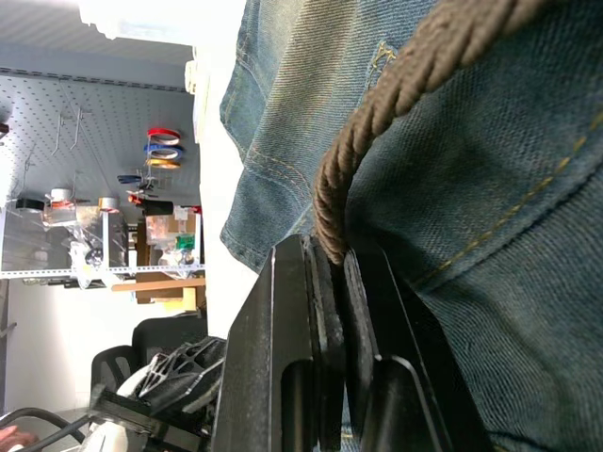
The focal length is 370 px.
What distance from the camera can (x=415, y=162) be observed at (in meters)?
0.086

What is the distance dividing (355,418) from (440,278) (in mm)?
41

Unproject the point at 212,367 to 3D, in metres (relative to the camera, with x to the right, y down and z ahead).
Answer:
(-0.044, 0.072, 0.181)

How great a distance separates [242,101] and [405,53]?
0.745ft

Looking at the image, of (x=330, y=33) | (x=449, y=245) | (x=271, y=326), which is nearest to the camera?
(x=271, y=326)

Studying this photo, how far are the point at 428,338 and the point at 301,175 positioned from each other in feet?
0.334

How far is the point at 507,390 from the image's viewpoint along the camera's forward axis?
80mm

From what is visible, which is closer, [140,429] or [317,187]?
[317,187]

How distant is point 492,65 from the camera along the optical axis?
2.73 inches

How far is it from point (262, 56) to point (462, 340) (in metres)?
0.210

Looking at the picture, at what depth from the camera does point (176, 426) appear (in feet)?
0.585

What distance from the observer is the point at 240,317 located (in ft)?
0.226

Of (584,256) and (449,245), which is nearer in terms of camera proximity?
(584,256)

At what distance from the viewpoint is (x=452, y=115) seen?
3.05 inches

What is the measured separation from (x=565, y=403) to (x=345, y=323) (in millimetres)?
44

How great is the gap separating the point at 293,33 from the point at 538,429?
0.139 m

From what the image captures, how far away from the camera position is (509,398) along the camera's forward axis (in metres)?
0.080

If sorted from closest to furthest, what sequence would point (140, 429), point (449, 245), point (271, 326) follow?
point (271, 326) → point (449, 245) → point (140, 429)

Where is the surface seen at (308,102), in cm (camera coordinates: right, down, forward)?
(0.3, -4.5, 14.2)

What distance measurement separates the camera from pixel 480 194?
0.256 ft

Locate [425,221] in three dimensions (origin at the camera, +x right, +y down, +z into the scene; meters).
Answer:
(0.030, 0.000, 0.090)

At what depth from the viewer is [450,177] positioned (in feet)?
0.271
